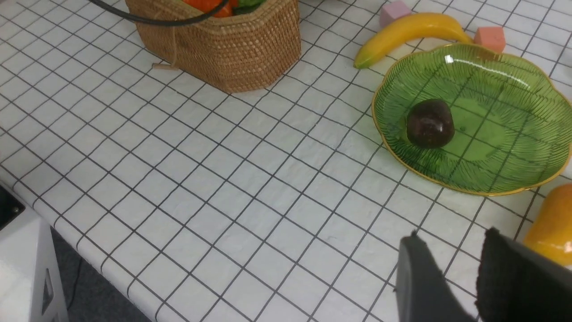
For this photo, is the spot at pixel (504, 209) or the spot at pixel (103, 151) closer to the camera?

The spot at pixel (504, 209)

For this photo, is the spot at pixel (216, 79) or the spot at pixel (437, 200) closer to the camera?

The spot at pixel (437, 200)

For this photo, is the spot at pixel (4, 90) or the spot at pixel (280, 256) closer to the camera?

The spot at pixel (280, 256)

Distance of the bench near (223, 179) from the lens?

54.2 cm

